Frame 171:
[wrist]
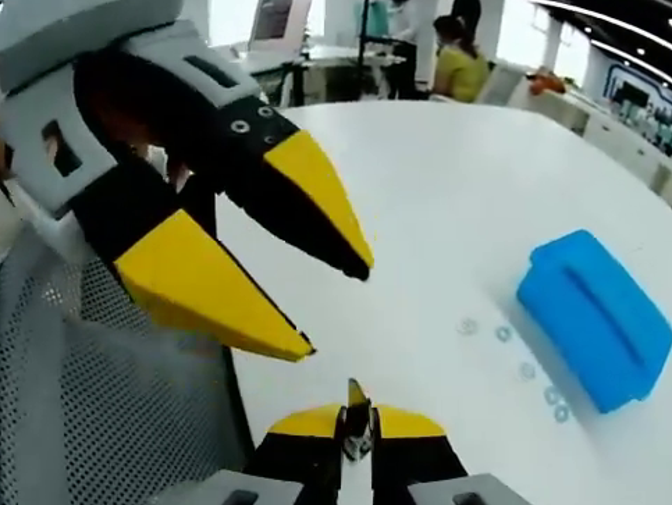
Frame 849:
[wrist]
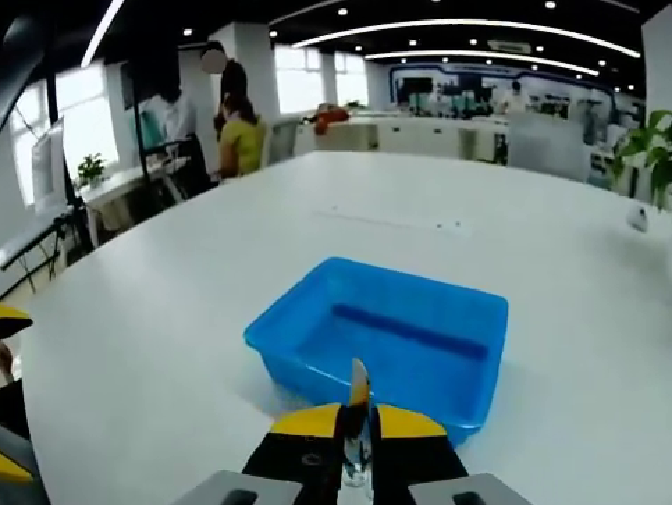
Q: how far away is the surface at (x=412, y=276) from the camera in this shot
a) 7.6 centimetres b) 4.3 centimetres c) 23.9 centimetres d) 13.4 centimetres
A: c
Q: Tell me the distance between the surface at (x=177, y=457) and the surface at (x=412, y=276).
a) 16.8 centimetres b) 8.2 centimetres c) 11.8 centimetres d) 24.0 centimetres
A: d
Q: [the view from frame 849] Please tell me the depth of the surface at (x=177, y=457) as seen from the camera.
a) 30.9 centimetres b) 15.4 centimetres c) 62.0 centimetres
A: b
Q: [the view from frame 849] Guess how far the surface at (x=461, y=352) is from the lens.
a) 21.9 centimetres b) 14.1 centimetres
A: a
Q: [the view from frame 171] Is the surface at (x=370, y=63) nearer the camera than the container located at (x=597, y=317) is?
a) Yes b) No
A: b
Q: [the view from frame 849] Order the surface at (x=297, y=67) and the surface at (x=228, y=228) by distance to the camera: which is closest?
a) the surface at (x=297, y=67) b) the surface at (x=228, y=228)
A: b
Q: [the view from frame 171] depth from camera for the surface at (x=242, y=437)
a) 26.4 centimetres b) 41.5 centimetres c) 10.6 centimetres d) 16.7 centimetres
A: d
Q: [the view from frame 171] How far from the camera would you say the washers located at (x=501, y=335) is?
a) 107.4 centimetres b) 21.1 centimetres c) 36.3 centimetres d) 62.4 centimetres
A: b
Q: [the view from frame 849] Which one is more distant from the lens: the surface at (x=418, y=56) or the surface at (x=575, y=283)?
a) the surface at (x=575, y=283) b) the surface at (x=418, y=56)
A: b
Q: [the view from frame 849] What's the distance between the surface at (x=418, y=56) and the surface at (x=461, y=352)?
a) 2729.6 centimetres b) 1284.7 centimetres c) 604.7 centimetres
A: c
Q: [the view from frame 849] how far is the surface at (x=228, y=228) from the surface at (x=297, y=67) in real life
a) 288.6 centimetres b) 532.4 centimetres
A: b
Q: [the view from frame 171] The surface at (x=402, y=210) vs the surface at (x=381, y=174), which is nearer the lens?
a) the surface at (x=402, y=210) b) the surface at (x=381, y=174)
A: a
